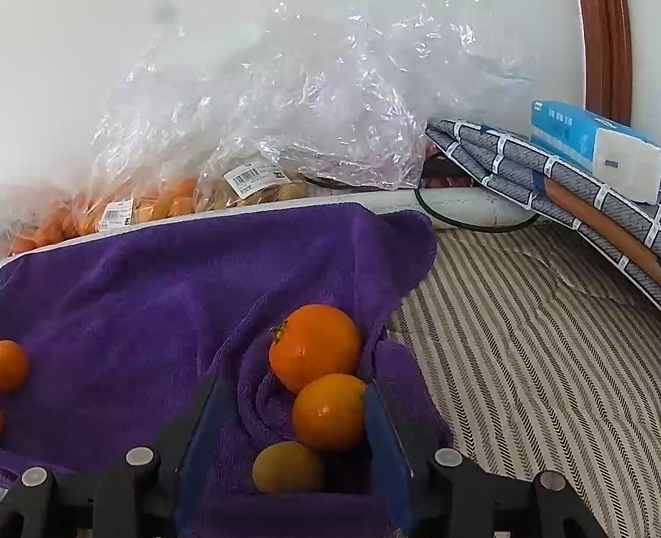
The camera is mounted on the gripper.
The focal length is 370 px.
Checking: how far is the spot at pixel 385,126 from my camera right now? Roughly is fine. About 10 in.
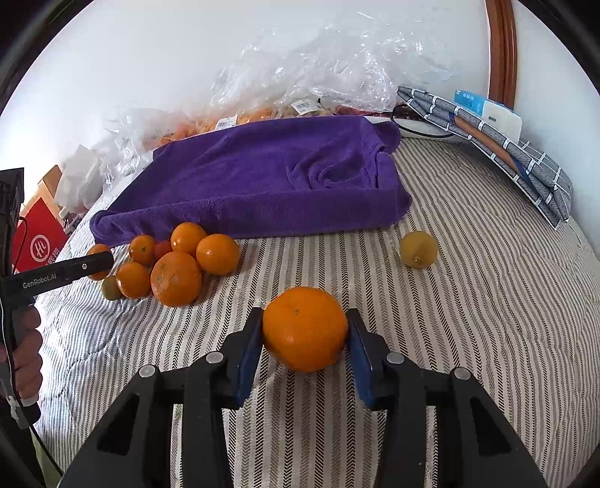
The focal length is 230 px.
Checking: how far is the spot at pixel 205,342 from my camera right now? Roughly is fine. About 5 in.
